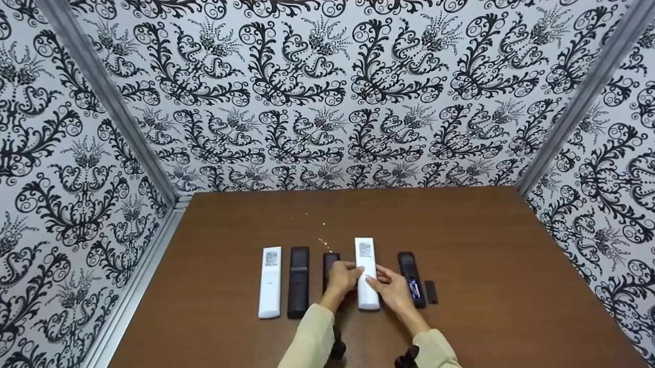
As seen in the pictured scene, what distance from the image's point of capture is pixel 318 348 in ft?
1.49

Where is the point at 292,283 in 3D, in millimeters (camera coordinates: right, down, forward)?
(-83, 253, 666)

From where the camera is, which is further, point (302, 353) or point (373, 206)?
point (373, 206)

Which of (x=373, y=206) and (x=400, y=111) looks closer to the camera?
(x=400, y=111)

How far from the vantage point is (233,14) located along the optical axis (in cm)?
53.8

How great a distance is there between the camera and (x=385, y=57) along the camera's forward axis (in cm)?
59.3

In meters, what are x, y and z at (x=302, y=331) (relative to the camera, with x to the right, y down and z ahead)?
(-0.040, 0.257, 0.458)

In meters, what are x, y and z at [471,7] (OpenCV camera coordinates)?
(0.290, -0.346, 0.532)

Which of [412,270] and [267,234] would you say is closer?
[412,270]

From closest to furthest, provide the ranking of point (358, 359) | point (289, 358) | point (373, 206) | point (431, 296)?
point (289, 358) < point (358, 359) < point (431, 296) < point (373, 206)

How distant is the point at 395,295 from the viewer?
578 mm

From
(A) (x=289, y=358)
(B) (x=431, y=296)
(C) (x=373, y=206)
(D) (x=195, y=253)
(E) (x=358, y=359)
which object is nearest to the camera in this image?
(A) (x=289, y=358)

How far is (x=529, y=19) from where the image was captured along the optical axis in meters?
0.56

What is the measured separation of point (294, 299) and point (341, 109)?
48.4cm

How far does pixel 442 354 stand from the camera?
1.530ft

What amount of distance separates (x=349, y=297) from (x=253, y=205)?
0.43 meters

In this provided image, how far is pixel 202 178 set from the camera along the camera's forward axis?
0.89m

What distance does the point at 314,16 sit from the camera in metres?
0.53

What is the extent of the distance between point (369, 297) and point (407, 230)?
0.26 metres

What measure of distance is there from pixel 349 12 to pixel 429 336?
638 millimetres

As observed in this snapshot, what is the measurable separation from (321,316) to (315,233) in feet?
1.05

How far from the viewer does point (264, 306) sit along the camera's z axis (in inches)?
24.21

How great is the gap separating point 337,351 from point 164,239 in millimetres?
612
